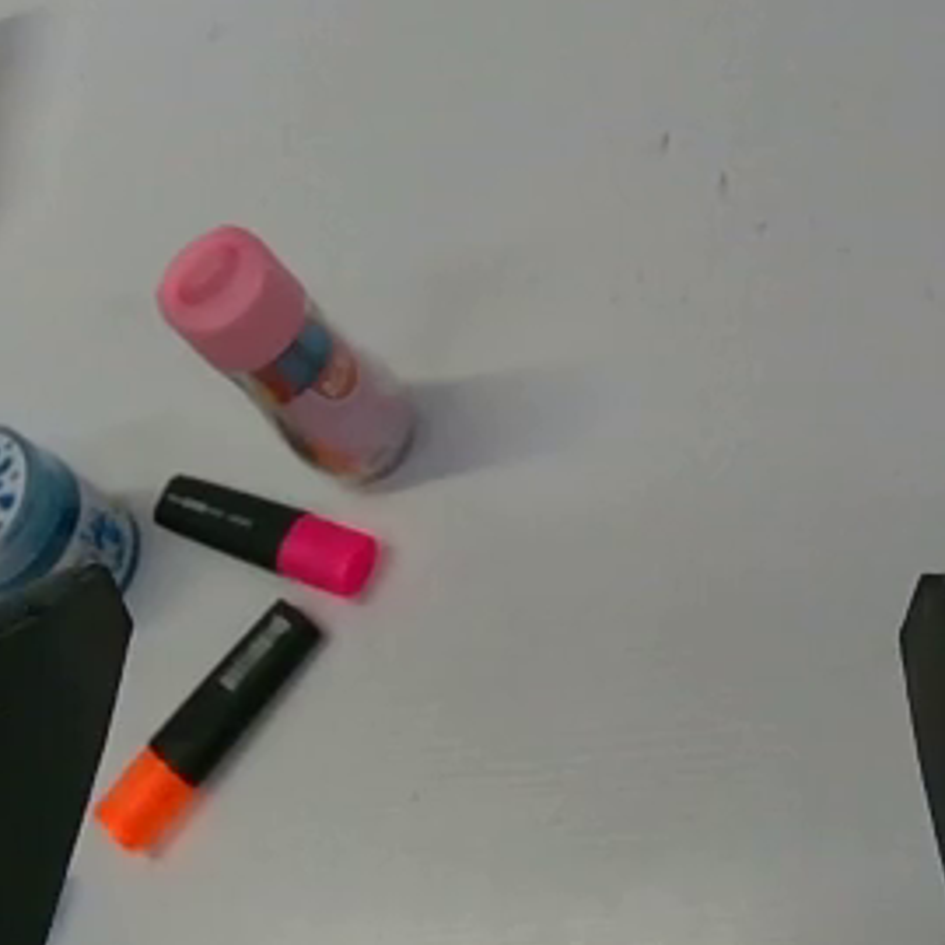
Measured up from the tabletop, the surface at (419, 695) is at 0cm.
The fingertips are 31cm off the tabletop.
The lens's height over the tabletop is 44cm.
